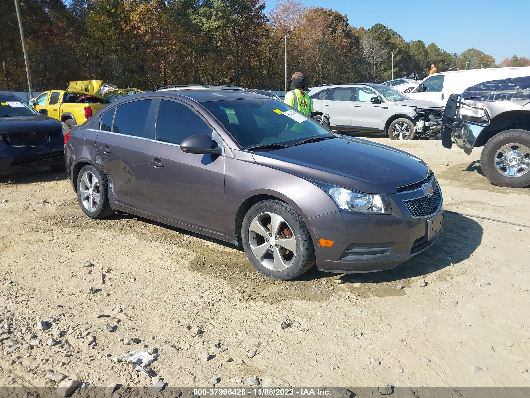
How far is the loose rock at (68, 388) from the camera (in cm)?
252.3
